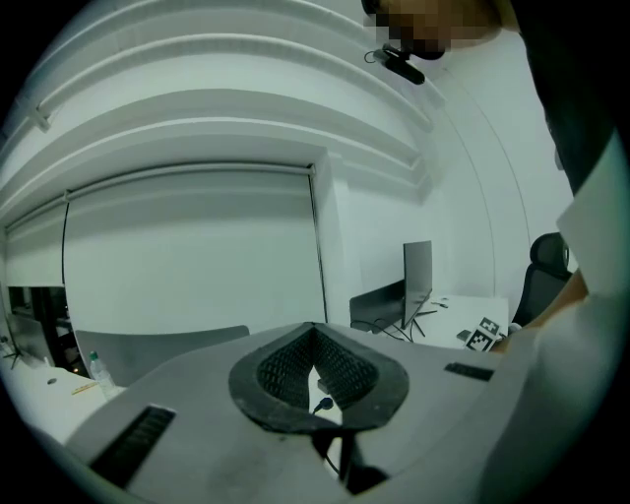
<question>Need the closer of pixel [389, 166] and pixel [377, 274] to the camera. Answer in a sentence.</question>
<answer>It's pixel [377, 274].</answer>
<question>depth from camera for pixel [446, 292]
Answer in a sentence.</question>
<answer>That's 1024 mm.</answer>
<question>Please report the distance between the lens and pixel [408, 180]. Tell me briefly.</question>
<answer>Around 1106 mm.</answer>
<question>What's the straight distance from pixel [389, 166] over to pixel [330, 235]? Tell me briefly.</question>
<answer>approx 792 mm</answer>
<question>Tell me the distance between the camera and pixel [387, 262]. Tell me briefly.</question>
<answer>890 mm from the camera.</answer>
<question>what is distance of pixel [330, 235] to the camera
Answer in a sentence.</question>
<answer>The camera is 787 mm from pixel [330, 235].</answer>
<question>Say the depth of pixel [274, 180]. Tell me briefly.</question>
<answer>Roughly 792 mm from the viewpoint.</answer>
